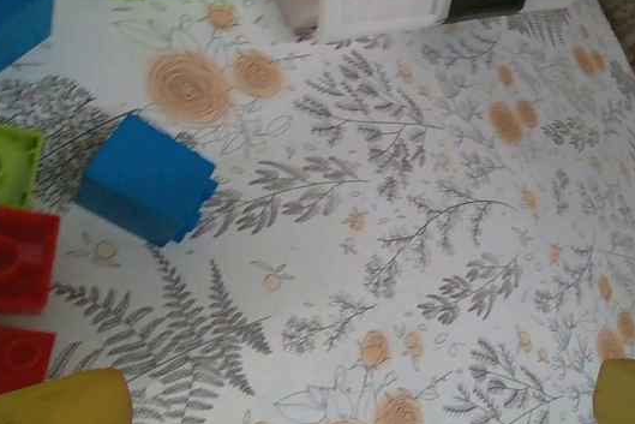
Could you check whether the gripper is right or left of the red lego at 10,245 in this image?
=> Right
Looking at this image, if the gripper moves 0.2 m forward, will the fingertips stop short of the red lego at 10,245? (Y/N)
=> N
